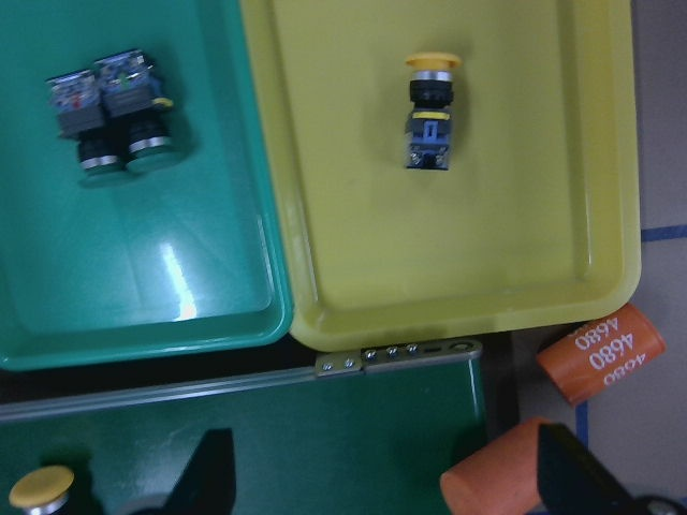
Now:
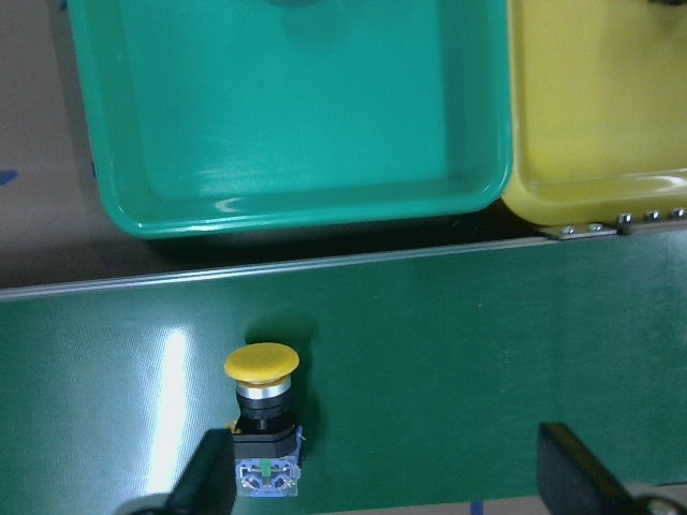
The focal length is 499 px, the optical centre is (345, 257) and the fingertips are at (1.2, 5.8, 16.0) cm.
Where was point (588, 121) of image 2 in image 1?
[369, 259]
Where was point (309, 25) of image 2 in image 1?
[131, 195]
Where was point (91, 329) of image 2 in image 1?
out of view
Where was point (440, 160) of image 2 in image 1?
[248, 297]
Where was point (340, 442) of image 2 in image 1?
out of view
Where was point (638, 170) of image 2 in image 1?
[412, 299]
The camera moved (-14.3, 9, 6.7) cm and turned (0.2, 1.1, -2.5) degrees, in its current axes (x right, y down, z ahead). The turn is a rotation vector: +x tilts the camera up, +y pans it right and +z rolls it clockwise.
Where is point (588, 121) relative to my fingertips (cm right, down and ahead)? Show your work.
In image 1: (369, 259)
Lens distortion: small
With the camera's turn undone = (369, 259) rotated by (-0.2, -1.1, 2.5) degrees = (359, 262)
Disparity in x = 359 - 588 = -229 px
Pixels from centre = 359 - 345 = 14 px
Depth = (focal length * move right - pixels from centre * move ahead) / disparity = (499 * (-14.3) - 14 * 6.7) / (-229) = (-7135.7 - 93.8) / (-229) = -7229.5 / (-229) = 31.6 cm
Right of the camera = (x - centre x) * depth / focal length = (588 - 345) * 31.6 / 499 = 15.4 cm
Down from the camera = (y - centre y) * depth / focal length = (121 - 257) * 31.6 / 499 = -8.6 cm
Offset = (right, down, depth) - fingertips = (15.4, -8.6, 31.6) - (1.2, 5.8, 16.0) = (14.2, -14.4, 15.6) cm
If I closed now, would that point be between the fingertips? no
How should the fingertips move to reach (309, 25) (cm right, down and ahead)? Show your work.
In image 1: (131, 195)
Lens distortion: small
With the camera's turn undone = (131, 195) rotated by (-0.2, -1.1, 2.5) degrees = (123, 187)
Disparity in x = 123 - 309 = -186 px
Pixels from centre = 123 - 345 = -222 px
Depth = (focal length * move right - pixels from centre * move ahead) / disparity = (499 * (-14.3) - (-222) * 6.7) / (-186) = (-7135.7 - (-1487.4)) / (-186) = -5648.3 / (-186) = 30.4 cm
Right of the camera = (x - centre x) * depth / focal length = (309 - 345) * 30.4 / 499 = -2.2 cm
Down from the camera = (y - centre y) * depth / focal length = (25 - 257) * 30.4 / 499 = -14.1 cm
Offset = (right, down, depth) - fingertips = (-2.2, -14.1, 30.4) - (1.2, 5.8, 16.0) = (-3.4, -19.9, 14.4) cm
If I closed now, would that point be between the fingertips? no
